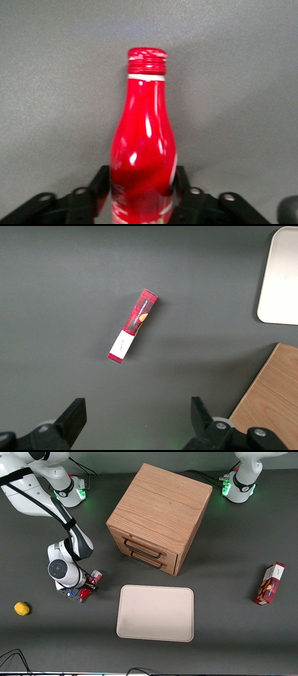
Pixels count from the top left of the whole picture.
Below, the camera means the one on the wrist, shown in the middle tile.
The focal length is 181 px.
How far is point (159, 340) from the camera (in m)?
0.563
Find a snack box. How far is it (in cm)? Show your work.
Location: (133, 326)
Edges: (113, 361), (151, 292)
Size in pixels = √((151 − 113)² + (361 − 292)²) = 79 px
Real size ≈ 21.5 cm
Depth = focal length × real size / size in pixels = 181 × 21.5 / 79 = 49.3 cm
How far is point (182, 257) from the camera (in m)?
0.499
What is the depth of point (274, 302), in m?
0.532
